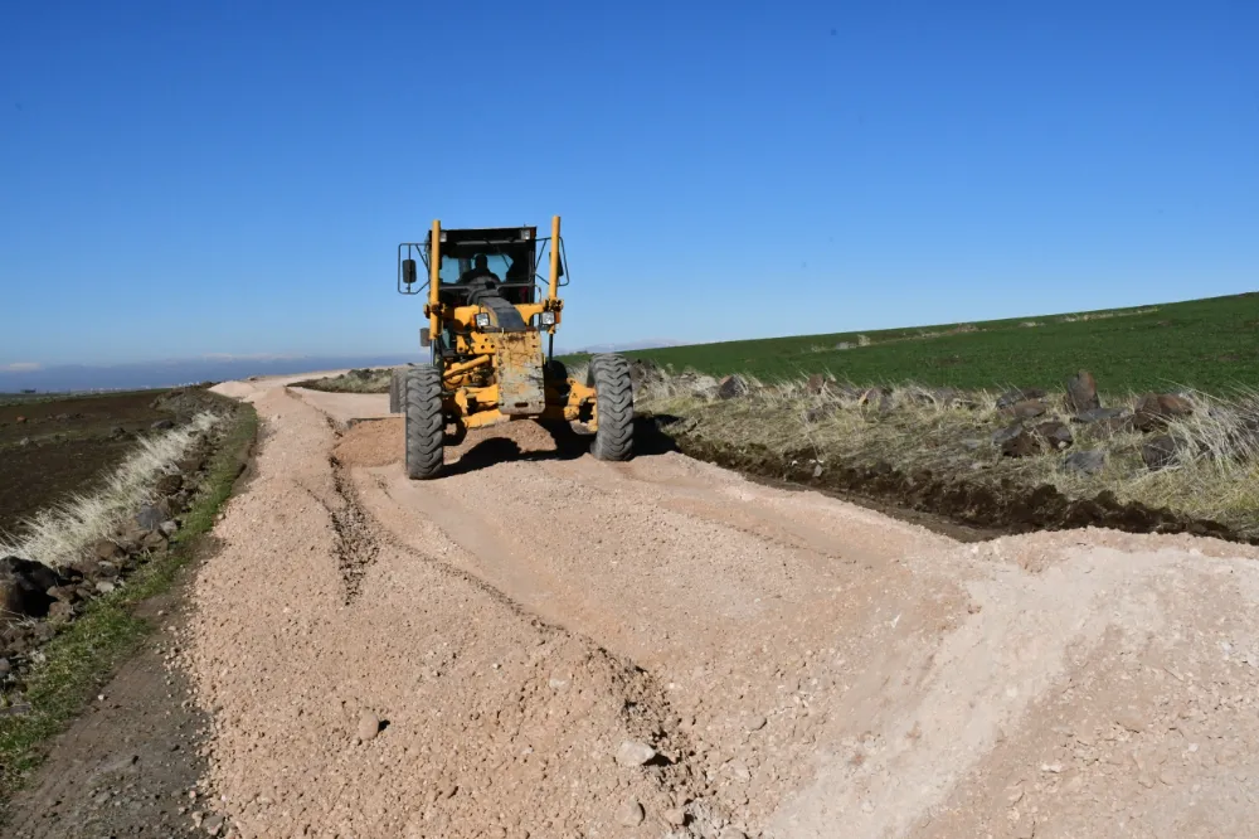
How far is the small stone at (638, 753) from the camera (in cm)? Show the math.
Edge pixels: (615, 755), (656, 754)
True size: about 20.2 cm
Size in pixels = sqrt((656 - 615)^2 + (755 - 754)^2) = 41 px
Focal length: about 980 px
Depth = focal length * true size / size in pixels = 980 * 20.2 / 41 = 482.8 cm
